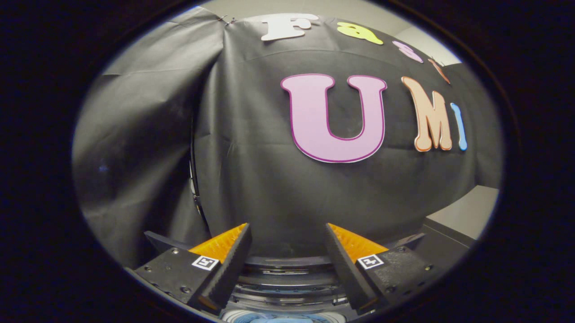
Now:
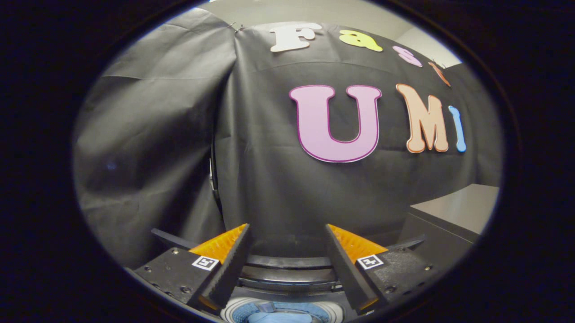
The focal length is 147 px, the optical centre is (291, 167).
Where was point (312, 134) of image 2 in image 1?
[308, 130]
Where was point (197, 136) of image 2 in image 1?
[174, 135]
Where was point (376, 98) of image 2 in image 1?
[381, 90]
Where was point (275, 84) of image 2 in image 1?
[265, 73]
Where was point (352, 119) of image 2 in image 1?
[354, 112]
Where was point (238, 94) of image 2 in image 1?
[222, 86]
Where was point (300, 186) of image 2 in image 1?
[294, 191]
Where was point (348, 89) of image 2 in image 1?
[350, 79]
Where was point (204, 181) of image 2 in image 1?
[184, 187]
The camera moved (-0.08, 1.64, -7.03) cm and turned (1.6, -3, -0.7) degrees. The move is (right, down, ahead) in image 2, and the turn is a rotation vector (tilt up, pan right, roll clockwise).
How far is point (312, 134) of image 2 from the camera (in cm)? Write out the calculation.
Match in image 1: (308, 130)
Lens distortion: too large to triangulate
Depth ≈ 45.3 cm
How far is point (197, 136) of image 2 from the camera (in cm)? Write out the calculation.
Match in image 1: (174, 135)
Lens distortion: too large to triangulate
Depth ≈ 35.5 cm
